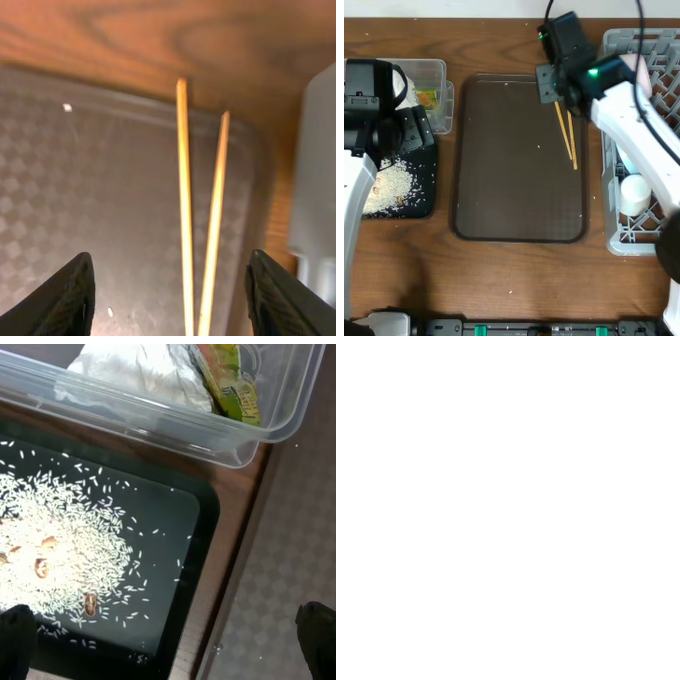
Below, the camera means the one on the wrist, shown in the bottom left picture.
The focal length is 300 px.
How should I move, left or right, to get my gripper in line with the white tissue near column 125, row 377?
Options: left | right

left

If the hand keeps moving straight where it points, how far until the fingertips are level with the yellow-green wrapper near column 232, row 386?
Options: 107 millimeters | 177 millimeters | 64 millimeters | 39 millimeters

177 millimeters

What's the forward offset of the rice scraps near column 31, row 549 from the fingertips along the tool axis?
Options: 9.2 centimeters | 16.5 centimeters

16.5 centimeters

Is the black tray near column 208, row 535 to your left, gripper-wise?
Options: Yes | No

No

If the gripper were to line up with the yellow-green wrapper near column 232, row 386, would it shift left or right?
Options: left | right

right

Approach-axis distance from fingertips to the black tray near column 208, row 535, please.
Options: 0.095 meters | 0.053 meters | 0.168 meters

0.168 meters

